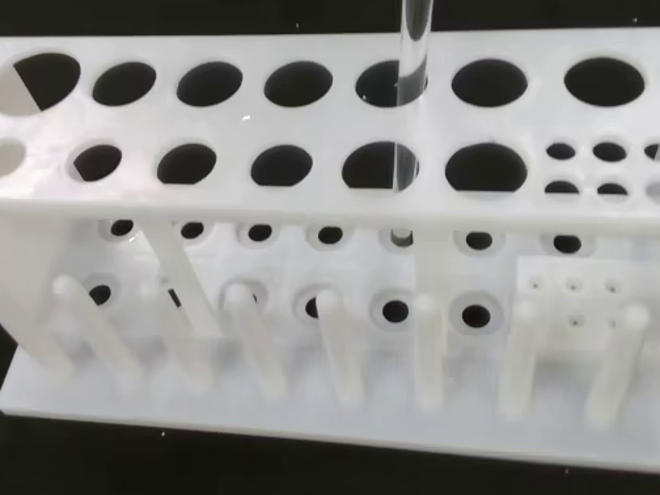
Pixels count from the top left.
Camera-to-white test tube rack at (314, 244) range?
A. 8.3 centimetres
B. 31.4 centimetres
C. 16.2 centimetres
B.
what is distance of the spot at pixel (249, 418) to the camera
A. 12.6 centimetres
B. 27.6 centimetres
B.
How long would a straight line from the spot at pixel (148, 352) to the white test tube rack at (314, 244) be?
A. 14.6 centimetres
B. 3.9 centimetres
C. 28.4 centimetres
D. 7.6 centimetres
D.
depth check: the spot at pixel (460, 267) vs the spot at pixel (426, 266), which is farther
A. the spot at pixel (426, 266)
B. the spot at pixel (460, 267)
B.
